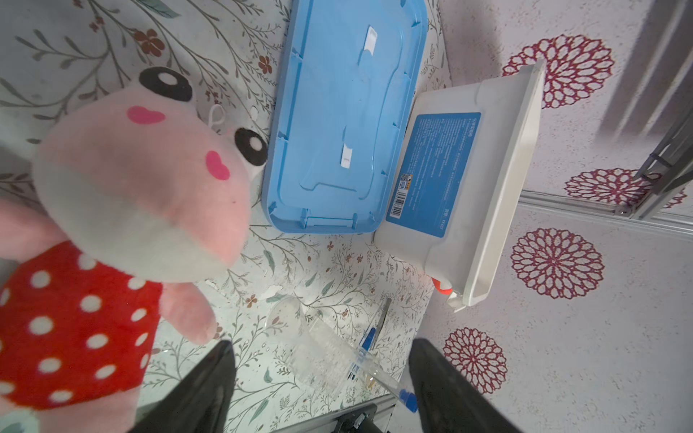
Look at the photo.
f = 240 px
Prompt: Assuming the blue printed label located at (441, 139) and the pink plush located at (143, 182) were identical in real size, which would cover fewer pixels, the pink plush located at (143, 182) or the blue printed label located at (441, 139)?
Response: the blue printed label

Prompt: Would a right-to-left scan of this photo reach the pink plush located at (143, 182) before the blue printed label located at (441, 139)?
Response: no

Prompt: Rotating the image by a half turn, which half holds the pink plush located at (143, 182), right or left?
Response: right

